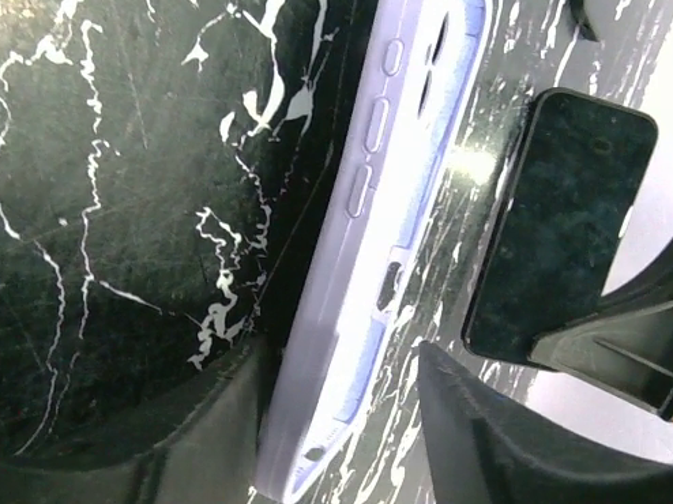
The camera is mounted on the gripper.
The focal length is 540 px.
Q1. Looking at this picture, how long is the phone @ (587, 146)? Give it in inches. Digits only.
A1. 5.8

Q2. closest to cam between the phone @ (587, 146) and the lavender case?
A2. lavender case

